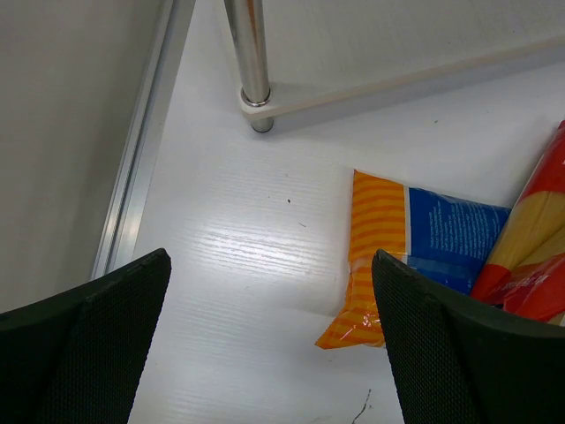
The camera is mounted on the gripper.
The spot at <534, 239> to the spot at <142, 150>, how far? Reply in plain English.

That's roughly 16.1 inches.

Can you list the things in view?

An orange and blue package, shiny red and yellow packaging, a white shelf with a metal leg, a white surface and two black gripper fingers.

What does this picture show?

A gripper with two black fingers is above a white surface with shiny, colourful packages on it, next to a raised white shelf on a metal leg.

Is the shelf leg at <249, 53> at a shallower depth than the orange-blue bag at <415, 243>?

yes

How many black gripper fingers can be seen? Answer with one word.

Two

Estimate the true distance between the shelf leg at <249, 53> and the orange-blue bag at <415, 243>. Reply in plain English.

It comes to 8.3 inches.

